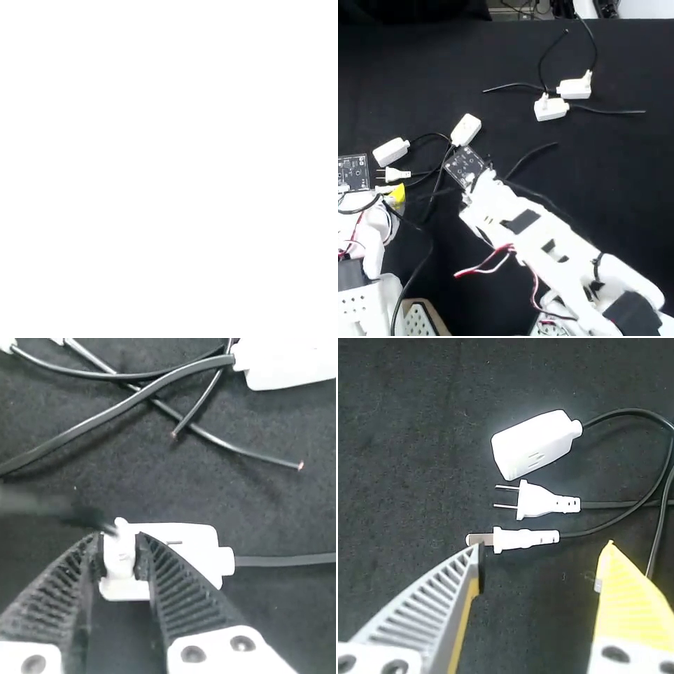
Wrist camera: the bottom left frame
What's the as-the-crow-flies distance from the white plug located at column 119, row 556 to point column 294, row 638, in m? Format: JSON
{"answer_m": 0.091}

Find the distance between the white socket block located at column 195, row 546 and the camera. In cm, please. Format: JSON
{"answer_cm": 13.9}

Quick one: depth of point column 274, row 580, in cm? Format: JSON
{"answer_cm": 15.2}

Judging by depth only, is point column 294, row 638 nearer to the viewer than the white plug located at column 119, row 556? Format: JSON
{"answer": false}

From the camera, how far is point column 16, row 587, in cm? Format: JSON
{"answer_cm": 13.8}

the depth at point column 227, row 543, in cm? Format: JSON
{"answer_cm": 15.1}

